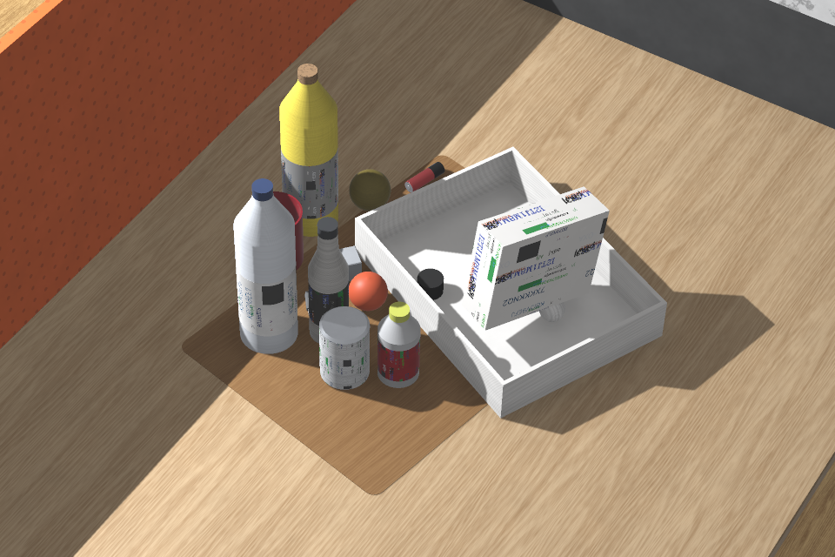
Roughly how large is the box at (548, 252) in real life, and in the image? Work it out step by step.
Real size: about 21.7 cm
Edges: (466, 281), (602, 235)
Apparent size = sqrt((602 - 466)^2 + (281 - 235)^2) = 144 px
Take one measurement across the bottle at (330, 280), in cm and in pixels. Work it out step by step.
Real size: about 5.9 cm
Edges: (308, 280), (348, 280)
Apparent size = 348 - 308 = 40 px
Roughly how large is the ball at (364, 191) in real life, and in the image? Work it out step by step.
Real size: about 6.6 cm
Edges: (350, 198), (388, 180)
Apparent size = sqrt((388 - 350)^2 + (198 - 180)^2) = 42 px
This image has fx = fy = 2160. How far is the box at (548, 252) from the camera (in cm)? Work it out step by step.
Distance = focal length * real size / apparent size = 2160 * 21.7 / 144 = 325.5 cm
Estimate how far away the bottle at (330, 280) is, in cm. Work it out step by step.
Distance = focal length * real size / apparent size = 2160 * 5.9 / 40 = 318.6 cm
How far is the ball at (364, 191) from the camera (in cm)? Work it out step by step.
Distance = focal length * real size / apparent size = 2160 * 6.6 / 42 = 339.4 cm
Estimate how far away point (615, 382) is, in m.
3.221
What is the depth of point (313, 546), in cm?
300.7
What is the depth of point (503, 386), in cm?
311.6
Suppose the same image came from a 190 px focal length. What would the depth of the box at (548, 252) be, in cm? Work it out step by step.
Distance = focal length * real size / apparent size = 190 * 21.7 / 144 = 28.6 cm
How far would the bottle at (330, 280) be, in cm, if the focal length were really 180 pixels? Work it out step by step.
Distance = focal length * real size / apparent size = 180 * 5.9 / 40 = 26.6 cm
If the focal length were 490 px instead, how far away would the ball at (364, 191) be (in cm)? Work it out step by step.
Distance = focal length * real size / apparent size = 490 * 6.6 / 42 = 77.0 cm
